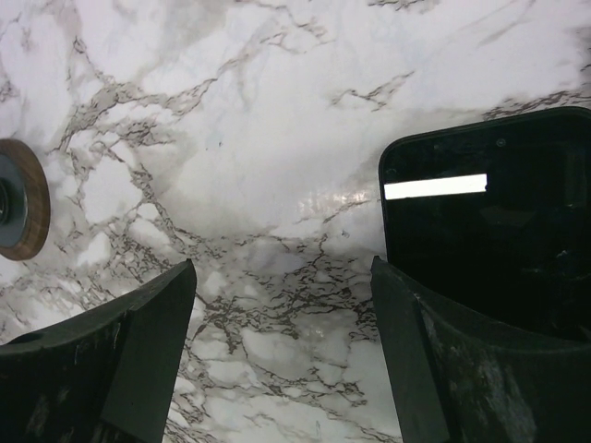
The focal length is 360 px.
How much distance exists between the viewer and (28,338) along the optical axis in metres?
0.08

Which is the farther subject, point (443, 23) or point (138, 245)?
point (138, 245)

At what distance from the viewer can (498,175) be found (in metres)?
0.12

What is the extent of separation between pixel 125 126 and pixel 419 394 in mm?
209

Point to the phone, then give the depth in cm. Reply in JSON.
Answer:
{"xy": [489, 240], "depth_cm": 12.6}

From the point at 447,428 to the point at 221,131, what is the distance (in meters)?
0.16

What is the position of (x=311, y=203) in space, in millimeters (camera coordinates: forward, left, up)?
(164, -6, 9)

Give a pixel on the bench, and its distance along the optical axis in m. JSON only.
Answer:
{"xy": [278, 111], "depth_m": 0.167}

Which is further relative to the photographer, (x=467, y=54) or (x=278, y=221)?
(x=278, y=221)

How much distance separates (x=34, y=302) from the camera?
28.3 centimetres

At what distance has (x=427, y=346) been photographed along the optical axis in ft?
0.29

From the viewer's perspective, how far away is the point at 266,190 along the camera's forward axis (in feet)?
0.57

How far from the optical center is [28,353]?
2.44 inches

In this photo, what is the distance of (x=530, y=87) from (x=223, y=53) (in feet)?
0.44

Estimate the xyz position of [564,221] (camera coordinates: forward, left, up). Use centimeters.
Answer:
(11.5, -8.6, 0.1)

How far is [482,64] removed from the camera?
0.419 feet

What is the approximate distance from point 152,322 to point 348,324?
0.09 m

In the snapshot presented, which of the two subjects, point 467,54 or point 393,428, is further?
point 393,428

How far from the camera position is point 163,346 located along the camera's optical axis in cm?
11.4
